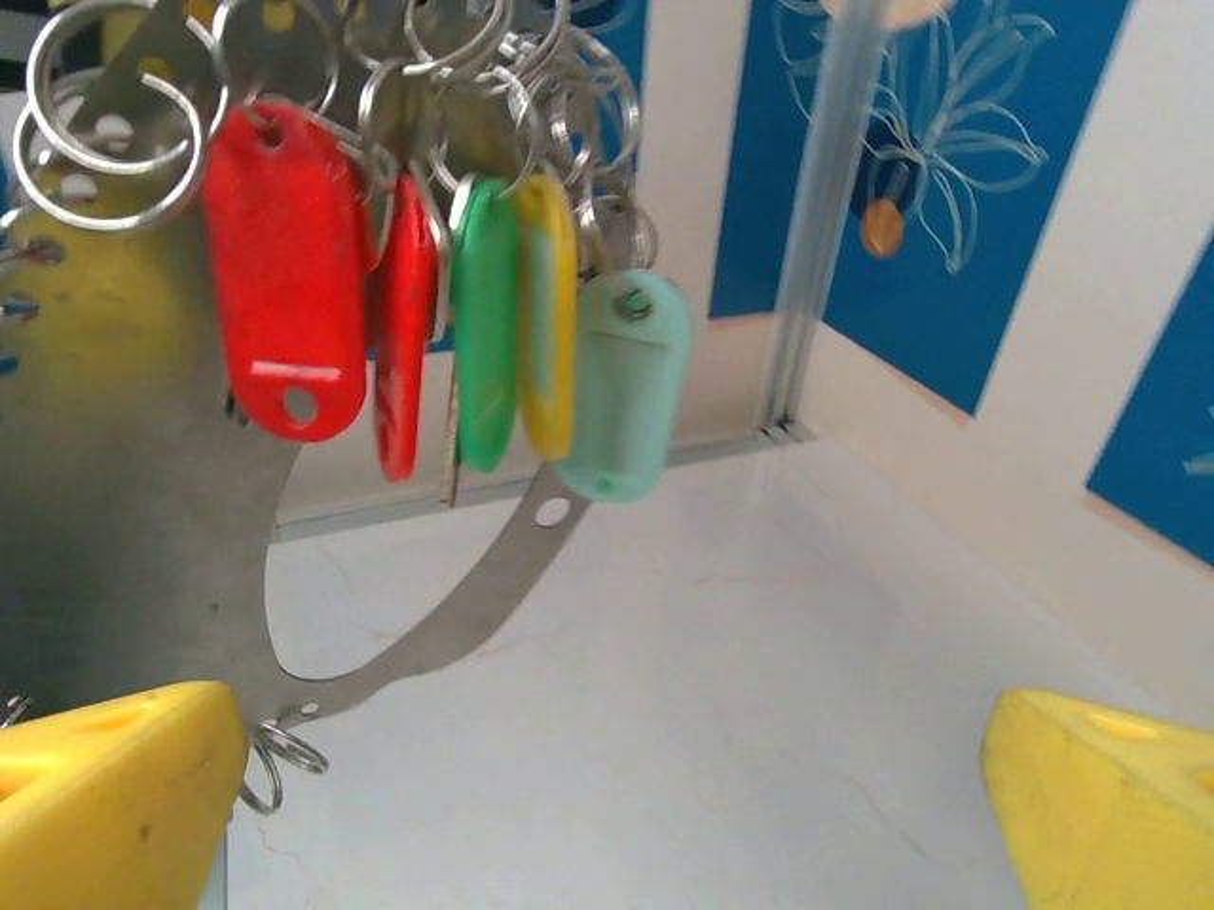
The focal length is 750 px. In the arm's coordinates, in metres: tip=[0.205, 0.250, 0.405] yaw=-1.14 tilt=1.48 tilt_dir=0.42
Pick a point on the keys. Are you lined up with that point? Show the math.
Keys: at (283, 266)
Where the gripper would land if it went straight down: below the image
Offset right in the image ≈ -0.049 m
Offset up in the image ≈ 0.036 m
Image right, in the arm's axes = (cos(yaw), sin(yaw)) = (cos(-1.14), sin(-1.14)) = (0.418, -0.909)
Image up, in the arm's axes = (-sin(yaw), cos(yaw)) = (0.909, 0.418)
Move = offset right · image right + offset up · image up = -0.049 · (0.418, -0.909) + 0.036 · (0.909, 0.418) = (0.012, 0.060) m
Goal = tip + move = (0.205, 0.250) + (0.012, 0.060) = (0.217, 0.310) m
Distance to move = √(0.012² + 0.060²) = 0.061 m
Lined up (within 0.02 m)? 0.061 ≥ 0.02, so no
